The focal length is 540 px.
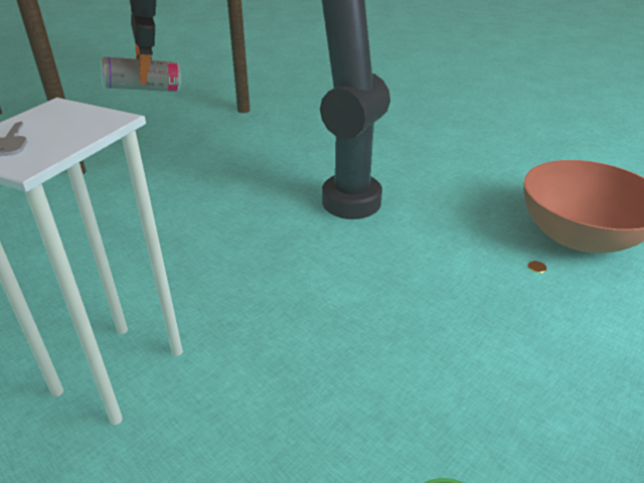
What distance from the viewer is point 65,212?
33.22 inches

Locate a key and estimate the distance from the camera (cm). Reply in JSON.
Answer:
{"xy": [6, 143], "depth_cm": 40.2}

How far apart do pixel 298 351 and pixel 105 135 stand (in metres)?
0.317

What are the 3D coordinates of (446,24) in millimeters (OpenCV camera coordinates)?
(396, -692, 1737)

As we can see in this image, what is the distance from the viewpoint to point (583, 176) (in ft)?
2.744

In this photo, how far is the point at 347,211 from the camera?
818 millimetres

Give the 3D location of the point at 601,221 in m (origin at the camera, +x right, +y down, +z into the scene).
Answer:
(0.416, -0.029, 0.816)

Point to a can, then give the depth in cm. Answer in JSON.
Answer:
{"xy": [130, 74], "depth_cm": 94.2}

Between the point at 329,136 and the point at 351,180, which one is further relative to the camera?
the point at 329,136

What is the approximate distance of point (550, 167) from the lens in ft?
2.719

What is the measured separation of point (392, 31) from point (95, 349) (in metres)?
1.471

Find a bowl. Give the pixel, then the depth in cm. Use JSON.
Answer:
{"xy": [595, 205], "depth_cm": 83.1}

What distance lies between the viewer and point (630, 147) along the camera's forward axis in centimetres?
103.0

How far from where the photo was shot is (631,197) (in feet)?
2.631

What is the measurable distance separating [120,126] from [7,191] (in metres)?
0.587

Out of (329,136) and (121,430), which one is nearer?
(121,430)

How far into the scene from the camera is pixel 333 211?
2.721 ft

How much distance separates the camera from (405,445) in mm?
518

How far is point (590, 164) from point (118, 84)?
2.586ft
